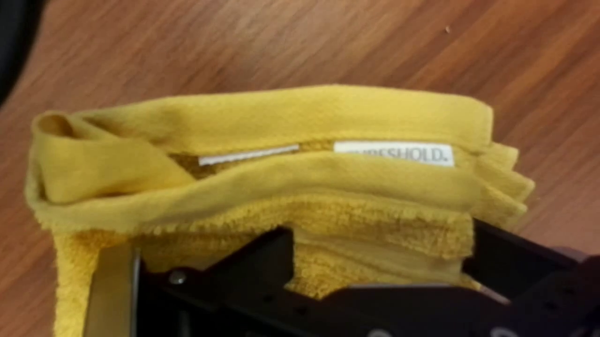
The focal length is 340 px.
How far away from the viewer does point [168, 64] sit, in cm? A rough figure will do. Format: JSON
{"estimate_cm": 13}
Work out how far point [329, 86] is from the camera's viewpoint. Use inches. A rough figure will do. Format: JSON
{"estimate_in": 5}
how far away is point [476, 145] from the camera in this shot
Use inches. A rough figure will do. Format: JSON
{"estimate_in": 5}
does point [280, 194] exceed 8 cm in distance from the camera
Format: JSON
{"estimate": true}
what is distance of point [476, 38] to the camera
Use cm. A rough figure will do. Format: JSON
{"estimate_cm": 14}
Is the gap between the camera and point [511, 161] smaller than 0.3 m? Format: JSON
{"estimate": true}
